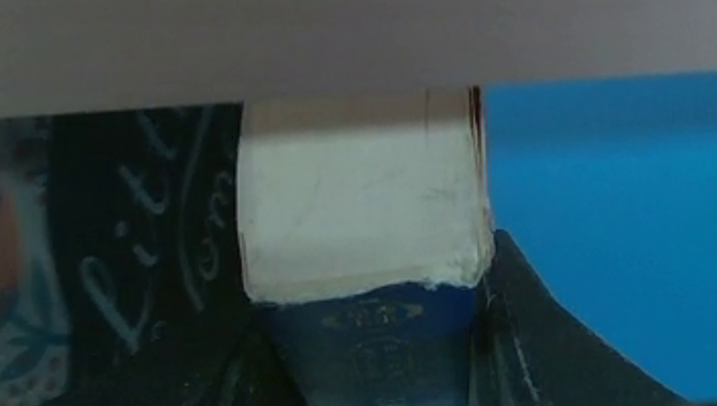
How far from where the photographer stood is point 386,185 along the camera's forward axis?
95mm

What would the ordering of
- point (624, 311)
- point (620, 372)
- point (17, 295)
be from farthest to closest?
point (624, 311) > point (17, 295) > point (620, 372)

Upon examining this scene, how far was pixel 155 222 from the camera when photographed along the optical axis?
0.21 meters

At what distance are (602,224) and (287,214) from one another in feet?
0.86

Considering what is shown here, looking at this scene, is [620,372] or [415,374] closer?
[620,372]

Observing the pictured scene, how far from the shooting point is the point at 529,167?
0.35 m

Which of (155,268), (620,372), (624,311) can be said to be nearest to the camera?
(620,372)

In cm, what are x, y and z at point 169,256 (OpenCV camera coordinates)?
(-4.4, 1.2, 21.4)

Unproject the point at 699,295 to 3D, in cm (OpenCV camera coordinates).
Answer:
(12.9, 3.5, 32.5)

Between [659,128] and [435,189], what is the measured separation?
0.29 meters

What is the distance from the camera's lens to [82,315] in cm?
18.1

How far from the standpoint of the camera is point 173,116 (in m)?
0.21

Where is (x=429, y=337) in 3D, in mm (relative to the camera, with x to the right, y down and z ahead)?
(9, 16, 108)

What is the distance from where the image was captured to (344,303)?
0.314 ft

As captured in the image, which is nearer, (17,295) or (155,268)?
(17,295)

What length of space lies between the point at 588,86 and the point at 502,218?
7.5 cm

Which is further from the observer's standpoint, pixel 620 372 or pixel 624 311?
pixel 624 311

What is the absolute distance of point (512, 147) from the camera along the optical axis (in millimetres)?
350

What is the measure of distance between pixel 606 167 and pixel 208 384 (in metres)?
0.29

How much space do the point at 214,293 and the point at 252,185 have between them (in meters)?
0.14

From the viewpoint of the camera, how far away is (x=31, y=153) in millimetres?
162

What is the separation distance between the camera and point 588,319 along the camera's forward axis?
32.0cm

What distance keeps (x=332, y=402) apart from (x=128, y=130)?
9.0 cm
